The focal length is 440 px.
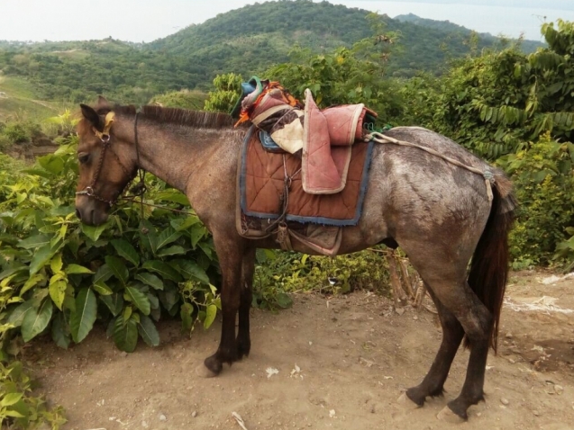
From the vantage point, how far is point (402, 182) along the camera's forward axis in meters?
2.64

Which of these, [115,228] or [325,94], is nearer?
[115,228]

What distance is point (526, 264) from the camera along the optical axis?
605cm

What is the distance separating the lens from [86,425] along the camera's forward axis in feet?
9.12

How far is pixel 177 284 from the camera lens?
3627 mm

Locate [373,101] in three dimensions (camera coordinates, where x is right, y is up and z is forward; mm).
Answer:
(1642, 2182, 8357)

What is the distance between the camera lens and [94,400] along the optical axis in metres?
2.96

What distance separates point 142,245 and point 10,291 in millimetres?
977

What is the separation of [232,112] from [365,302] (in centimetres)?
247

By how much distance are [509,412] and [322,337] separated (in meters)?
1.45

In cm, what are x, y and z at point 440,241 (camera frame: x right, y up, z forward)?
(90, -15, 265)

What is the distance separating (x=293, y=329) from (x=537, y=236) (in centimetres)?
411

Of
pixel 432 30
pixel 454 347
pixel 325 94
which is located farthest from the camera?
pixel 432 30

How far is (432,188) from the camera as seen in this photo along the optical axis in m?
2.59

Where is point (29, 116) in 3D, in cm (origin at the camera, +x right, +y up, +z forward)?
(-2373, 908, 3853)

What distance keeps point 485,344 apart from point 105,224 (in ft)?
9.15

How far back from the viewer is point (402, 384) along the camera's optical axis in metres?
3.43

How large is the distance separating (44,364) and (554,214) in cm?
618

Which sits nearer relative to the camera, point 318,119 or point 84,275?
point 318,119

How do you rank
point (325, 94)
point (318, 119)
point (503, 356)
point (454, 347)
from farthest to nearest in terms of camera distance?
point (325, 94)
point (503, 356)
point (454, 347)
point (318, 119)

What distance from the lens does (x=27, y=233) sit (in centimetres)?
340

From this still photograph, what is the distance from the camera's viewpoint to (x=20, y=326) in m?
3.01
